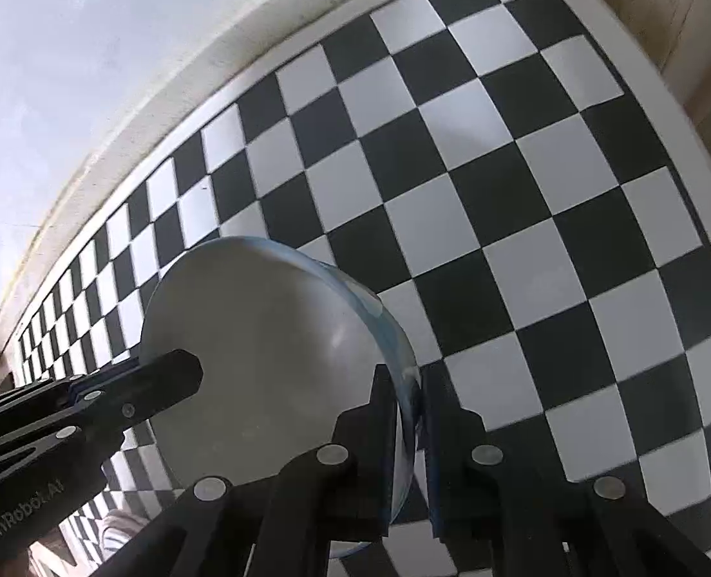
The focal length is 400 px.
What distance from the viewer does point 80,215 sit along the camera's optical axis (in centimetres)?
35.5

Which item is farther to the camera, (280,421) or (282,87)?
(282,87)

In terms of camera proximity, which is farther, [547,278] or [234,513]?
[547,278]

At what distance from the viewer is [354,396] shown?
0.527 ft

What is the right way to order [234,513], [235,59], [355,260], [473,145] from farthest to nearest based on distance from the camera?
[235,59], [355,260], [473,145], [234,513]

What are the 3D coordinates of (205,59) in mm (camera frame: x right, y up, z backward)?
(-116, 167, -246)

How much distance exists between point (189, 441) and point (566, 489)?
145mm

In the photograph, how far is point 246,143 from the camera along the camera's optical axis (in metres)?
0.257

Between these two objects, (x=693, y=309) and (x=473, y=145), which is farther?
(x=473, y=145)

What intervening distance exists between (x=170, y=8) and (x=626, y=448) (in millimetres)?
373

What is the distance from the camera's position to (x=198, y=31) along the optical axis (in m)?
0.225

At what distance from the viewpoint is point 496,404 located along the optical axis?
18.2cm

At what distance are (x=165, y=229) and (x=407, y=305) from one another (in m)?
0.210

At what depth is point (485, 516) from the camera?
63 mm

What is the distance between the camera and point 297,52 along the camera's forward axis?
0.793 feet

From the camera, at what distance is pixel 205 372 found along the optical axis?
0.518 ft

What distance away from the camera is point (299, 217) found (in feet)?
0.771

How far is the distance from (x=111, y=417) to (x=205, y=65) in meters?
0.247

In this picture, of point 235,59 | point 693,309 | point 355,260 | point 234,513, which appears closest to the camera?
point 234,513

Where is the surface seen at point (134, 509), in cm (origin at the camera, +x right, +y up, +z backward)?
(-24.6, -23.7, -33.4)

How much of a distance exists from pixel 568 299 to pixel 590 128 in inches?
3.41

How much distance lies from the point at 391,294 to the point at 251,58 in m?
0.207

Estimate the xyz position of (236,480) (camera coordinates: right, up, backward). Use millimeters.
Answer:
(-52, -81, -151)
